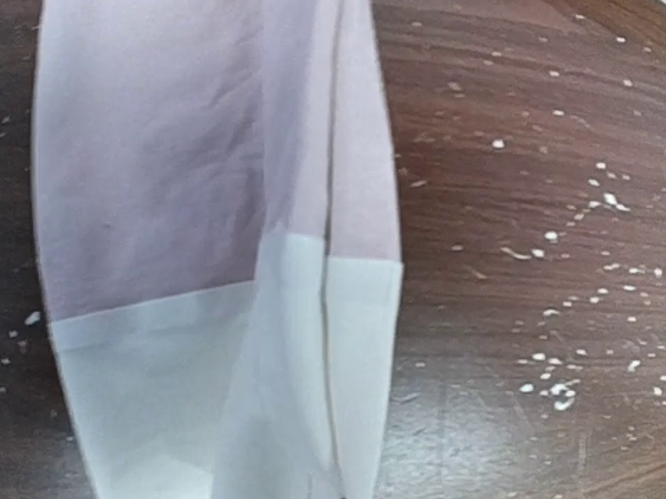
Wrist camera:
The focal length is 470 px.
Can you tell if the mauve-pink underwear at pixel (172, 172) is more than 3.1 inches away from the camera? Yep.
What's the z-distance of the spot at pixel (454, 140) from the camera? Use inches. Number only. 6.6
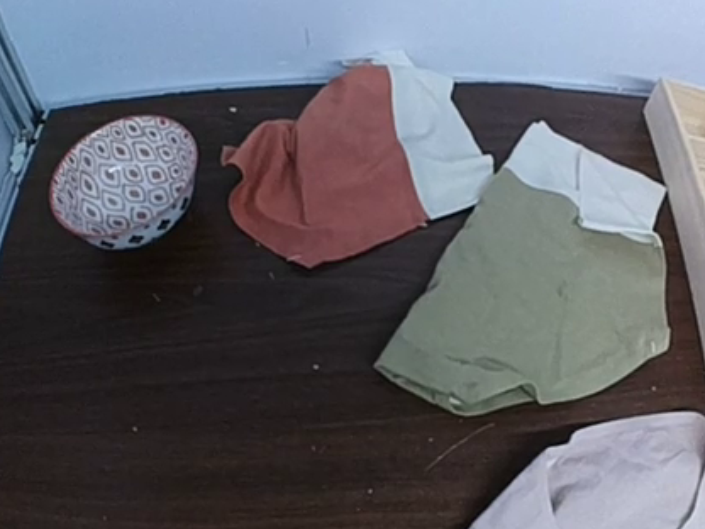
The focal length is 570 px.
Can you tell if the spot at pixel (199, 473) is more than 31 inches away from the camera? Nope.
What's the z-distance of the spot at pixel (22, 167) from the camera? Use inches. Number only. 19.4
